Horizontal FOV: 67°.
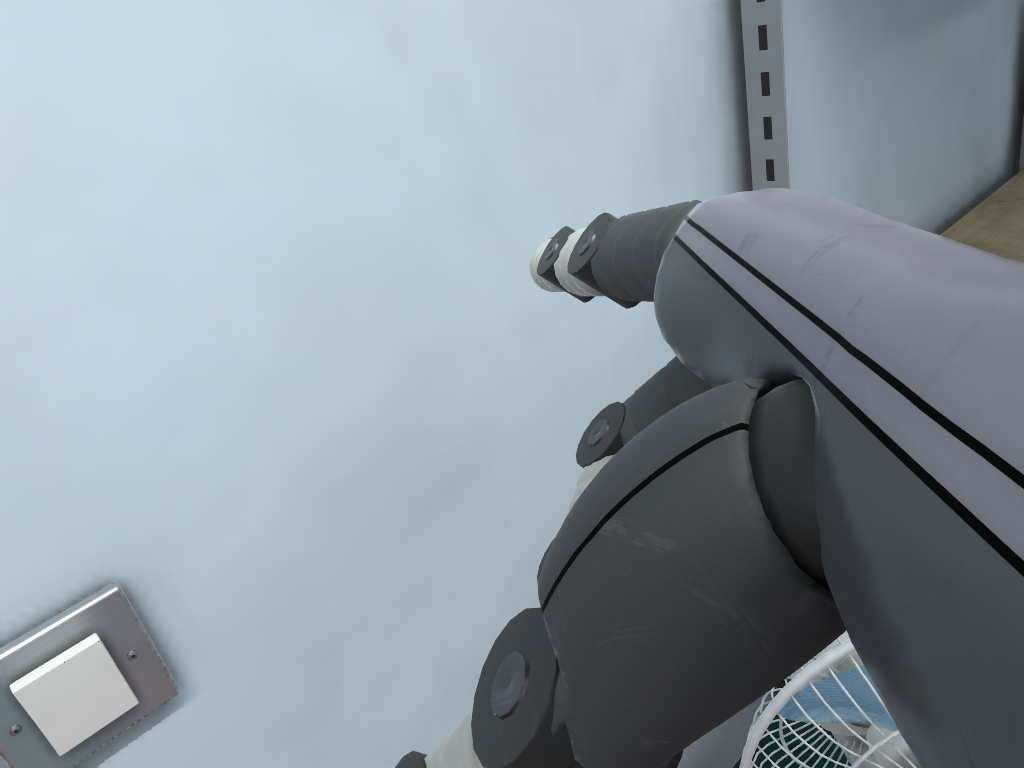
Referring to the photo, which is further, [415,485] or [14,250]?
[415,485]

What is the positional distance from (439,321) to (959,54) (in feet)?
2.881

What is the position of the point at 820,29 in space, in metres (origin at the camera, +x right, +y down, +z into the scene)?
(0.311, -0.358, 0.781)

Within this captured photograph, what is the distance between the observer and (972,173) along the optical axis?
44.37 inches

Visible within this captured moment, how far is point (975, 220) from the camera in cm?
106.5

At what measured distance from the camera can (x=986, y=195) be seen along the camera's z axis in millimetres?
1183

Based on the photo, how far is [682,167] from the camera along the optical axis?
0.683m

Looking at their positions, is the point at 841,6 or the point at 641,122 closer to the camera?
the point at 641,122

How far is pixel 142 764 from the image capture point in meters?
0.467

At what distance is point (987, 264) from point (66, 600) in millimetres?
465

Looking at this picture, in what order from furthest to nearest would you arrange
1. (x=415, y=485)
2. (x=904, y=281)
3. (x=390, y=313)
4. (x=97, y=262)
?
(x=415, y=485) → (x=390, y=313) → (x=97, y=262) → (x=904, y=281)

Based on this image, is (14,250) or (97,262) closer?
(14,250)

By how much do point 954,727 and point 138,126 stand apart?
1.409ft

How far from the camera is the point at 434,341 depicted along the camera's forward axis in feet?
1.783

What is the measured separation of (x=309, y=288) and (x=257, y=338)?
0.044m

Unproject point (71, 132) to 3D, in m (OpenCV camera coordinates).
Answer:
(-0.212, -0.121, 0.372)

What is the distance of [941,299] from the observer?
66 millimetres

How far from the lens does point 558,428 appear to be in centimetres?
65.0

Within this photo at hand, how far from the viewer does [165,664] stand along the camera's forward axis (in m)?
0.463

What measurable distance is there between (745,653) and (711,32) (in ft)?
2.279

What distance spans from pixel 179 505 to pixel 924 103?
3.217 ft

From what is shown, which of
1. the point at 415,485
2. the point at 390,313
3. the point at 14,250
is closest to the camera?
the point at 14,250

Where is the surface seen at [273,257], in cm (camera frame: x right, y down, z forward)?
(-13.9, -7.4, 45.2)
